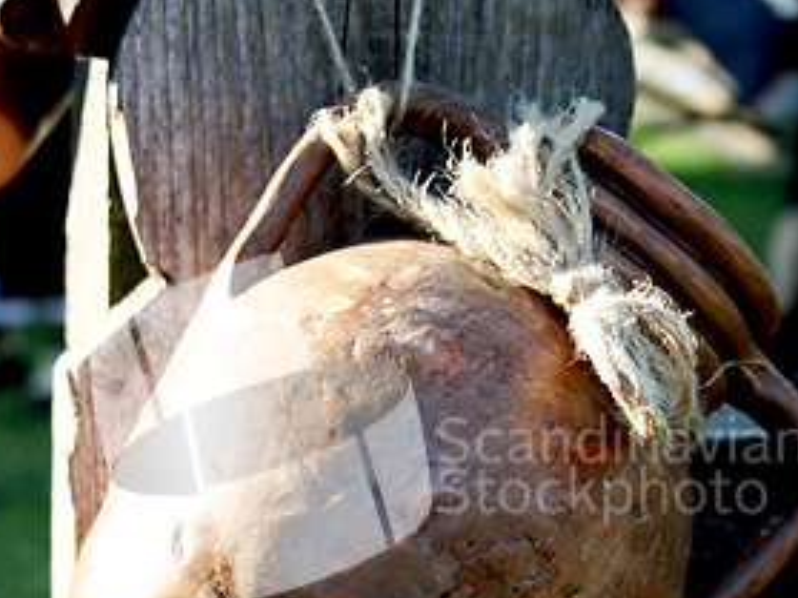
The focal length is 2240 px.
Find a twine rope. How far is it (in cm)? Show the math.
Pixel: (539, 250)
Edge pixels: (367, 90), (702, 416)
Apparent span = sqrt((702 - 367)^2 + (416 - 90)^2) = 467 px
Actual span ≈ 9.7 cm
Depth = focal length * actual span / apparent span = 2240 * 9.7 / 467 = 46.5 cm
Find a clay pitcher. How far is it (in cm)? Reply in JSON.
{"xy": [399, 530], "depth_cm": 44.3}
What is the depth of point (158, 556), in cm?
44.8
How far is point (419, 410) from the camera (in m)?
0.447
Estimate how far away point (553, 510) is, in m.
0.452
